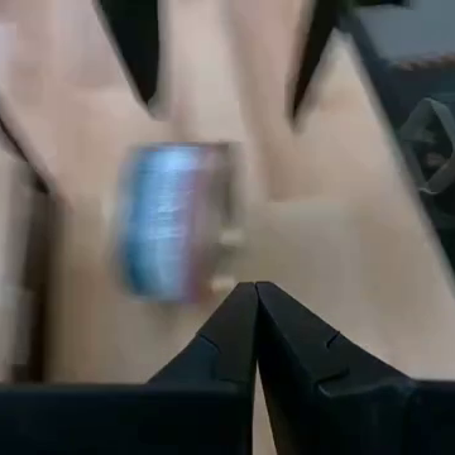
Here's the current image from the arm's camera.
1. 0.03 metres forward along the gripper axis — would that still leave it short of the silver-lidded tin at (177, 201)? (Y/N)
Y.
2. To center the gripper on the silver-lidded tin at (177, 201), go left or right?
Left.
